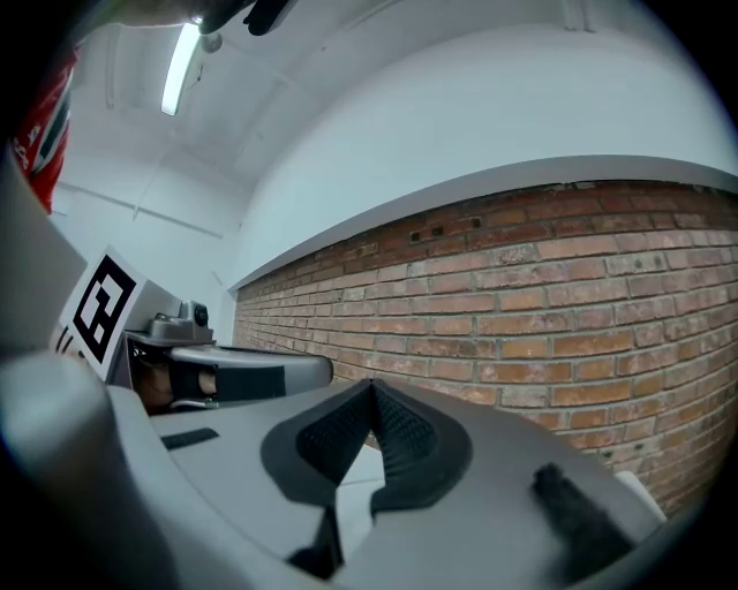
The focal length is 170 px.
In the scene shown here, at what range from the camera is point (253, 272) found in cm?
117.1

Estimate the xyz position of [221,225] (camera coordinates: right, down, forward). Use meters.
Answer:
(-2.104, -0.961, 1.912)

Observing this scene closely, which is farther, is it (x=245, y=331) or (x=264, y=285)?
(x=245, y=331)

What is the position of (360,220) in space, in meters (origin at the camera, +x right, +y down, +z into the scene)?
(-0.039, -0.253, 0.576)

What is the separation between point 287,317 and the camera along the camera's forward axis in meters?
0.964

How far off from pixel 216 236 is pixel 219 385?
2.827m

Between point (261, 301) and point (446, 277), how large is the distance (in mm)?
1403

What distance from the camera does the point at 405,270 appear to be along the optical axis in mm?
560

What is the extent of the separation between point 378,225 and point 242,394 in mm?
618

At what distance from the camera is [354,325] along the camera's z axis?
2.105 ft

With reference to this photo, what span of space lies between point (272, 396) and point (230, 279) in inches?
92.64

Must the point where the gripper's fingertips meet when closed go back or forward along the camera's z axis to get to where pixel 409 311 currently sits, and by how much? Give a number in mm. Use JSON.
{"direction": "forward", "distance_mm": 414}

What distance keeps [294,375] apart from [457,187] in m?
0.519

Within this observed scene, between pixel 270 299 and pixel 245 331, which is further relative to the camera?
pixel 245 331

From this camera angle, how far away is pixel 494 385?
1.120 ft

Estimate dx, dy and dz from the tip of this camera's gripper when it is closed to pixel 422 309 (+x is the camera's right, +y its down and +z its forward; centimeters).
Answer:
(15.7, -0.6, 39.1)

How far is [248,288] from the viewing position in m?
1.629

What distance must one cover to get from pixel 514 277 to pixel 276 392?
50.9 centimetres

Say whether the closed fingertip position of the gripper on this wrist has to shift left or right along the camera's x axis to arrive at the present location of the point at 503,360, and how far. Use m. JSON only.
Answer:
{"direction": "right", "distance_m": 0.322}

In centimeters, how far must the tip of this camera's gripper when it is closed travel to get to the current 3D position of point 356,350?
52.9

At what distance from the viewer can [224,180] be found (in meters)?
1.919

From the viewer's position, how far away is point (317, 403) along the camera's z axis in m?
0.075

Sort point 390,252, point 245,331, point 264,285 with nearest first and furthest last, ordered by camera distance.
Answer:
point 390,252 < point 264,285 < point 245,331

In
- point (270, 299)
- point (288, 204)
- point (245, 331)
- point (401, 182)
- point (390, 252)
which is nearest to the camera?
point (401, 182)

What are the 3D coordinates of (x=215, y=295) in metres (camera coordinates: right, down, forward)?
(-1.982, 0.027, 1.770)

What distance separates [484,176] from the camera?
0.337m

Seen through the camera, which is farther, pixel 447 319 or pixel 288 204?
pixel 288 204
